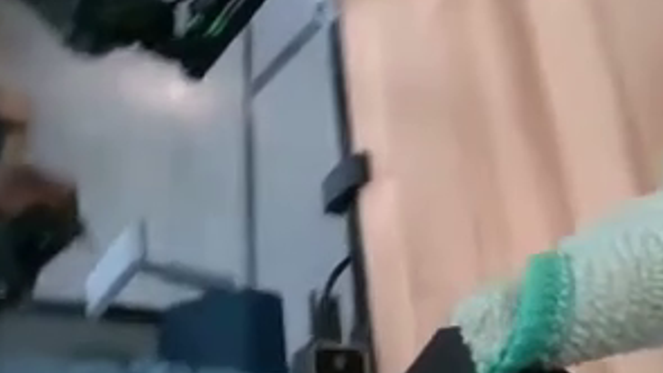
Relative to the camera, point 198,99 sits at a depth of 3.181 meters.
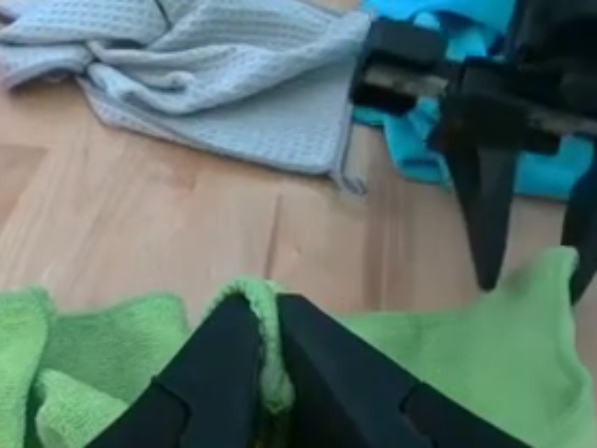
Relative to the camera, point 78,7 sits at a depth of 0.444 meters.
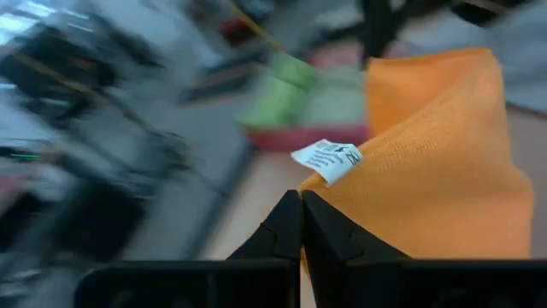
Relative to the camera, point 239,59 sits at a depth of 3.714 meters.
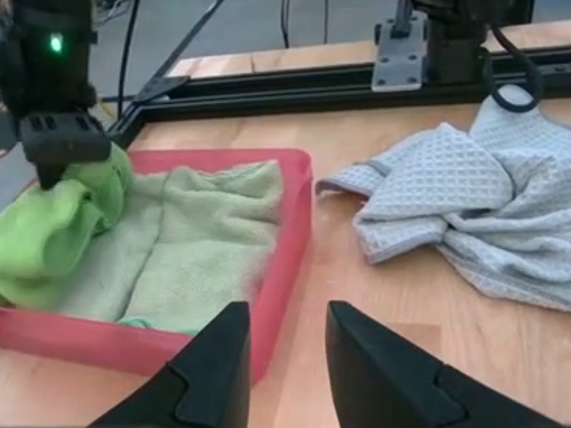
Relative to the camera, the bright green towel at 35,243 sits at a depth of 0.340 meters.
